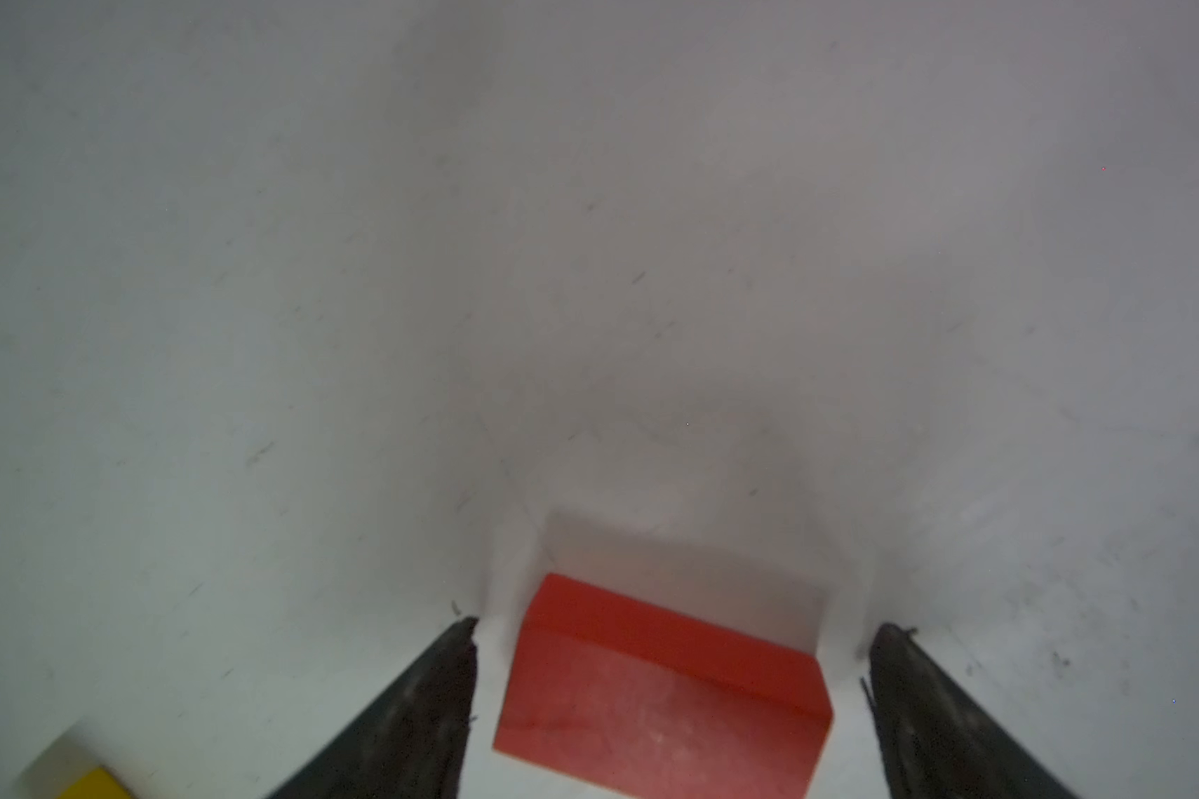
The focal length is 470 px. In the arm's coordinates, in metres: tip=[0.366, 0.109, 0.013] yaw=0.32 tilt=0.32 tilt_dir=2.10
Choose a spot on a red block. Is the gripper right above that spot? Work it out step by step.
Red block: at (662, 706)
Going straight down, the gripper lands at: (684, 654)
Offset right in the picture ≈ -0.003 m
Offset up in the picture ≈ -0.004 m
Picture right, in the arm's axes = (cos(yaw), sin(yaw)) = (cos(0.32), sin(0.32)) = (0.949, 0.315)
Picture up, in the arm's axes = (-sin(yaw), cos(yaw)) = (-0.315, 0.949)
Move = offset right * picture right + offset up * picture up = -0.003 * (0.949, 0.315) + (-0.004) * (-0.315, 0.949) = (-0.002, -0.005) m
New position = tip + move = (0.366, 0.109) + (-0.002, -0.005) = (0.364, 0.104) m
Distance to move = sqrt((-0.002)^2 + (-0.005)^2) = 0.005 m
Lined up (within 0.02 m)? 0.005 < 0.02, so yes
